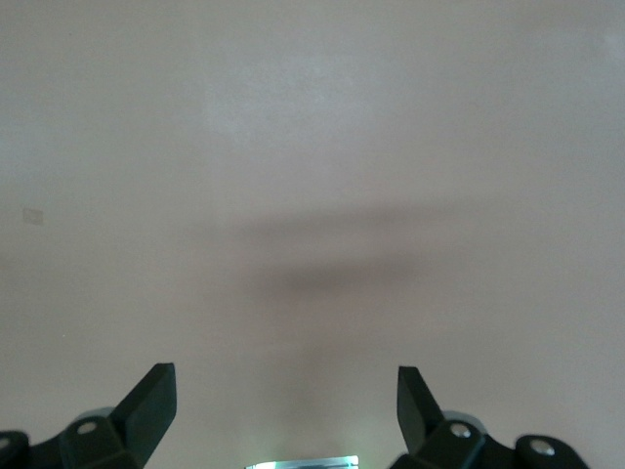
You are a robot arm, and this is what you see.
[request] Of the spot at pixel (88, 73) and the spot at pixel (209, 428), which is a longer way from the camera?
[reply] The spot at pixel (209, 428)
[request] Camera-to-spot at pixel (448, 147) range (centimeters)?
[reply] 53.6 cm
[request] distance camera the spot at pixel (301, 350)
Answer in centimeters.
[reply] 60.8 cm
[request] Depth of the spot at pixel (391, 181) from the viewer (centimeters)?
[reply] 54.7 cm
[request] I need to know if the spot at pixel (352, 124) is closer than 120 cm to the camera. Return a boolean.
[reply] True
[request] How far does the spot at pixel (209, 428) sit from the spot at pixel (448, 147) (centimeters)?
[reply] 59.6 cm
